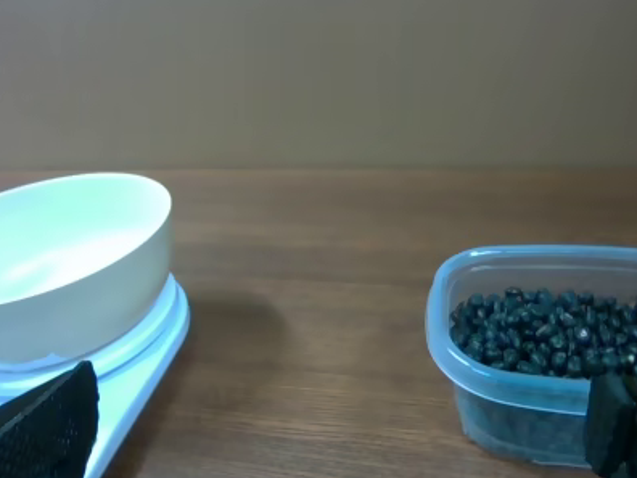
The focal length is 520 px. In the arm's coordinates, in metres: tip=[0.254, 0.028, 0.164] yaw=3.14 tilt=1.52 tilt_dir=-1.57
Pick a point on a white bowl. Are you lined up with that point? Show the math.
White bowl: pixel (28, 276)
Spot straight below the gripper: below the image
Offset right in the image ≈ -0.249 m
Offset up in the image ≈ 0.249 m
Image right, in the arm's axes = (cos(yaw), sin(yaw)) = (cos(3.14), sin(3.14)) = (-1.000, 0.002)
Image up, in the arm's axes = (-sin(yaw), cos(yaw)) = (-0.002, -1.000)
Move = offset right × image right + offset up × image up = -0.249 × (-1.000, 0.002) + 0.249 × (-0.002, -1.000) = (0.249, -0.249) m
New position = tip + move = (0.254, 0.028) + (0.249, -0.249) = (0.503, -0.221) m
Length of the move = √(0.249² + (-0.249)²) = 0.352 m
Lined up (within 0.02 m)? 0.352 ≥ 0.02, so no
